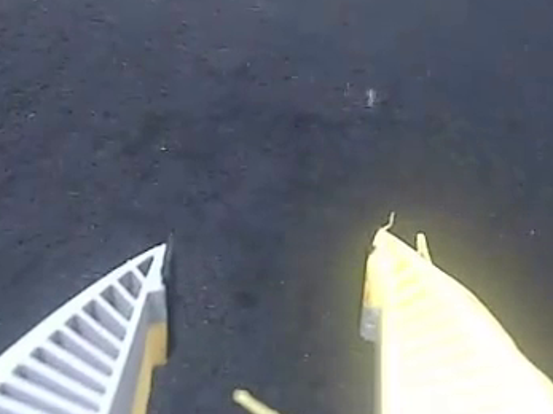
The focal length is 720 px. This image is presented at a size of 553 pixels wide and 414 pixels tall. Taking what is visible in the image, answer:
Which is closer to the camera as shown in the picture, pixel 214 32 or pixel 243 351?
pixel 243 351

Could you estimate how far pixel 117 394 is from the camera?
9.5 cm

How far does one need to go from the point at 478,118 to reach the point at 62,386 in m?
0.228

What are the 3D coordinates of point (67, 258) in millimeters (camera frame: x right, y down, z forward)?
(-60, 15, 209)

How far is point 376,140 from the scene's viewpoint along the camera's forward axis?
266mm

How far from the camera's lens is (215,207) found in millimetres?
232

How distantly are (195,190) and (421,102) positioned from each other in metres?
0.104

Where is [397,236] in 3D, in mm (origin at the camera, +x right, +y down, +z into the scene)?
(40, 10, 242)

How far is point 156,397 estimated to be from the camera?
192mm

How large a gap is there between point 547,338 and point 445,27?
147mm

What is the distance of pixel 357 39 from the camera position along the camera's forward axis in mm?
299

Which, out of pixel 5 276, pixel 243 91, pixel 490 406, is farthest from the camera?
pixel 243 91

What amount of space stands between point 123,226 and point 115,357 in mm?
123

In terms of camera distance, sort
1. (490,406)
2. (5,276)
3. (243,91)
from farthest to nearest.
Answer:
(243,91)
(5,276)
(490,406)

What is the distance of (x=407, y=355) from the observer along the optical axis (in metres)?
0.101

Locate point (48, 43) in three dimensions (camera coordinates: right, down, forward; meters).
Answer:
(-0.083, -0.059, 0.257)

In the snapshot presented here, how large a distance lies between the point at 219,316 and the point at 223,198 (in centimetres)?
4.2

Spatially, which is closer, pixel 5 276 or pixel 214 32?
pixel 5 276

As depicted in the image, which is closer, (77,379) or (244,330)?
(77,379)

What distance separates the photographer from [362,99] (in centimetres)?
27.8

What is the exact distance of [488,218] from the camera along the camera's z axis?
0.839ft

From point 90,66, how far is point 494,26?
0.183 metres

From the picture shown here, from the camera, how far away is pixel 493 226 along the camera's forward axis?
254mm
